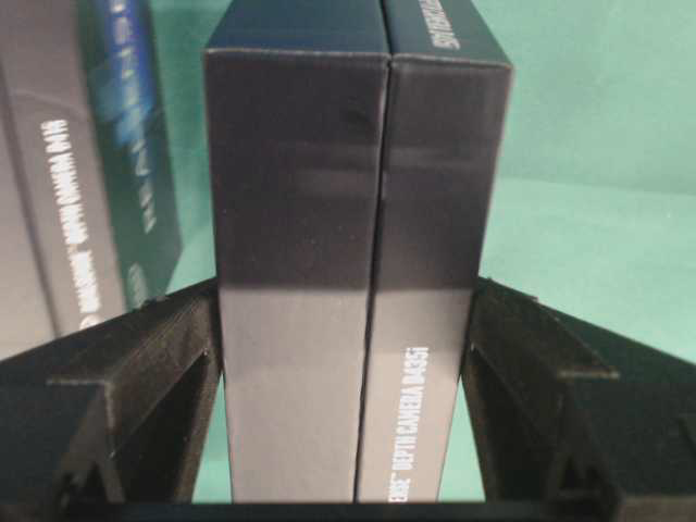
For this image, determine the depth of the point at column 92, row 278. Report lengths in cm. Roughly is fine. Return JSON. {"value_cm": 21}
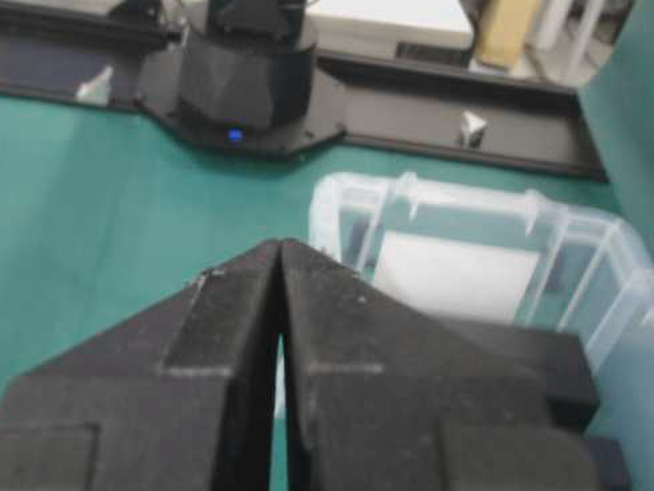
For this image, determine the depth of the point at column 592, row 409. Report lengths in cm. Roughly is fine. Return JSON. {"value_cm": 47}
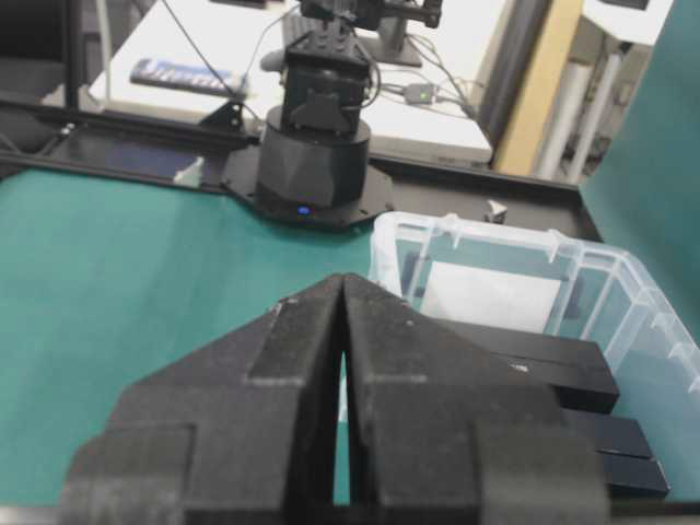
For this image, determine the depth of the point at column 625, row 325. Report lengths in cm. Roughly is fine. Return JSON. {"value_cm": 48}
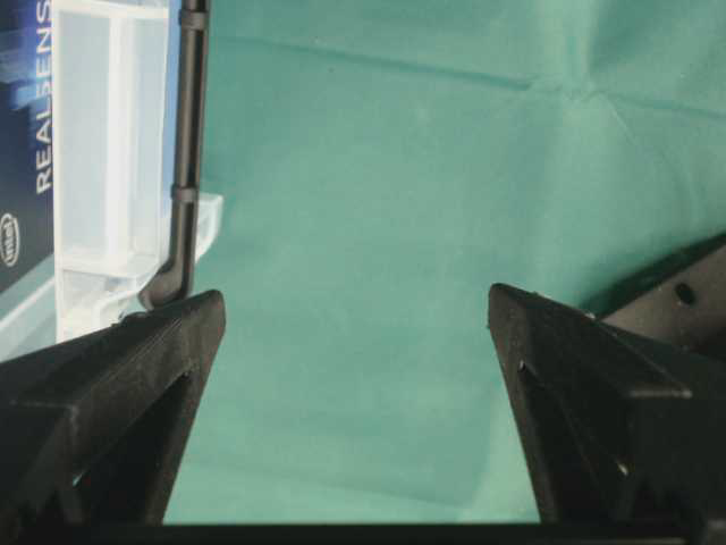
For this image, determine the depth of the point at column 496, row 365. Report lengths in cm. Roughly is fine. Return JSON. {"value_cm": 40}
